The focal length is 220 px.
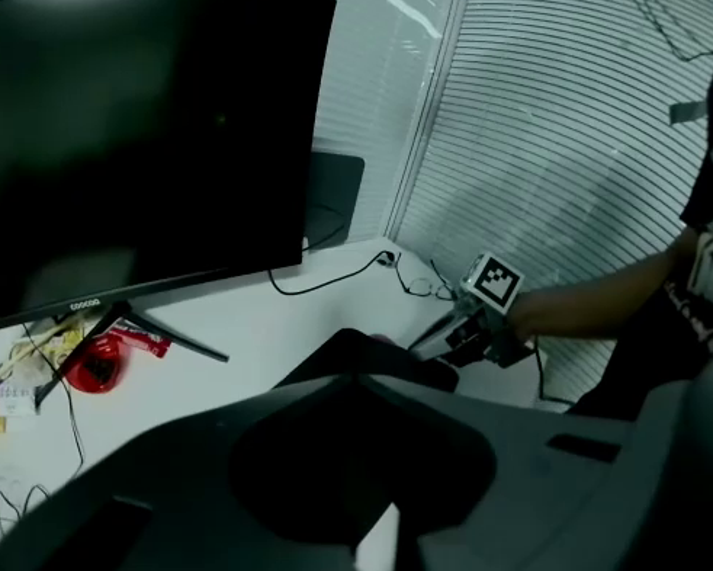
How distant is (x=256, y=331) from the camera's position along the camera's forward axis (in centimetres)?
35.0

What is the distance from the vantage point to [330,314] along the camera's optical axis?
42.4 cm

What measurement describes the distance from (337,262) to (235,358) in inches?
13.53

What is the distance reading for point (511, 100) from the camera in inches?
14.85

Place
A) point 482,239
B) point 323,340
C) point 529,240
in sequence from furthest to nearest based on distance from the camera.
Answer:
point 482,239 > point 529,240 > point 323,340

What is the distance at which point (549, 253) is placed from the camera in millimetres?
447

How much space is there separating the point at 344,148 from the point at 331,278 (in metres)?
0.33

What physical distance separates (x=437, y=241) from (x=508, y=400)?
0.49 m

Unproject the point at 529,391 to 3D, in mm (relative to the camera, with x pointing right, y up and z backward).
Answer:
(355, -224, -368)

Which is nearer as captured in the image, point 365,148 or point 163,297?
point 163,297

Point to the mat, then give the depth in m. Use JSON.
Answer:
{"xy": [366, 350], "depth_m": 0.364}

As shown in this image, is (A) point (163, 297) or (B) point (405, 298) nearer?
(A) point (163, 297)

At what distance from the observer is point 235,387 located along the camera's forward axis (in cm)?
27.1

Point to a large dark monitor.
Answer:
(98, 143)

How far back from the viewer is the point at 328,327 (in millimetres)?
397

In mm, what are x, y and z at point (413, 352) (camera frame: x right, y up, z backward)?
(84, -100, -317)

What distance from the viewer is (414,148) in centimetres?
60.3

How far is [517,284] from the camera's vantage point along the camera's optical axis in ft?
0.86

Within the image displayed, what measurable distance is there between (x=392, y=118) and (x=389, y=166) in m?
0.14
